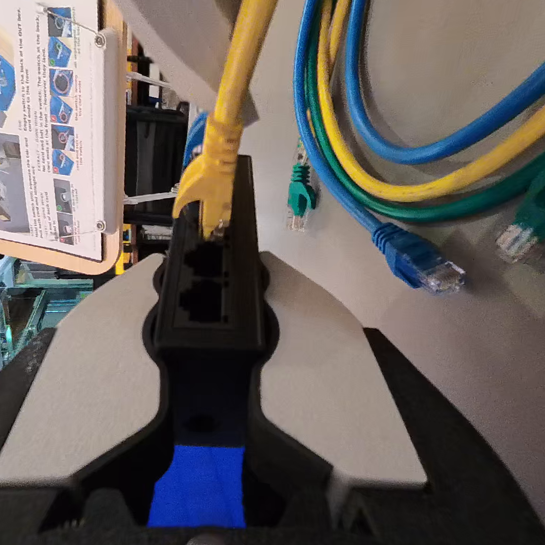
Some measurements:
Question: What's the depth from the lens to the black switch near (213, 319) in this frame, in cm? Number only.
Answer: 9.2

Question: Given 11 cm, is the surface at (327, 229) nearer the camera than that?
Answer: No

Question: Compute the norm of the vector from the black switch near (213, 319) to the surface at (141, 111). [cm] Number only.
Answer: 189.7

